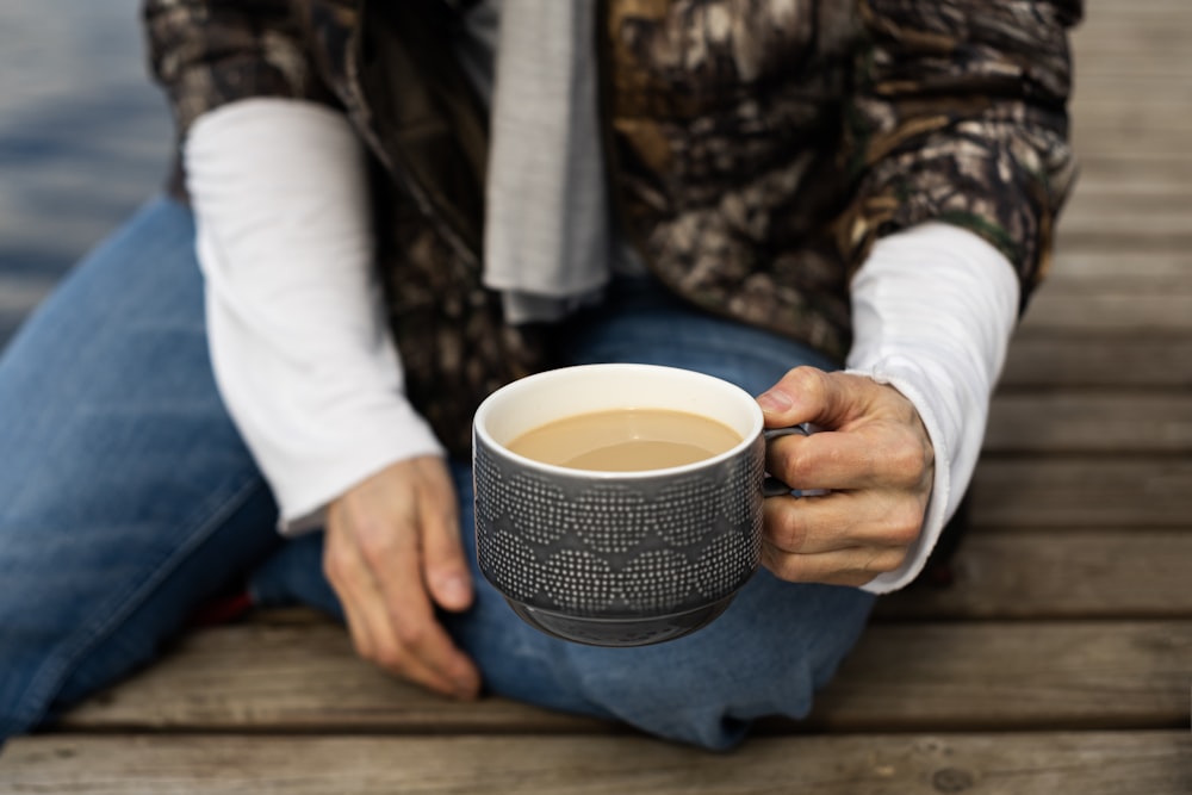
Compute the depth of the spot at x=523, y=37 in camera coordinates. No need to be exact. That's 89 centimeters.
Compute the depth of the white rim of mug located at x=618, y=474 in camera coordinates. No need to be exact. That's 60 centimeters.
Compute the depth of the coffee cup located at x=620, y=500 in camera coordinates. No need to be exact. That's 61 centimeters.
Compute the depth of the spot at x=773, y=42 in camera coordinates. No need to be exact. That's 88 centimeters.
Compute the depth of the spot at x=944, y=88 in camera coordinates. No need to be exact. That's 84 centimeters.
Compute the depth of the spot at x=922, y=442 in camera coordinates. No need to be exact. That's 69 centimeters.
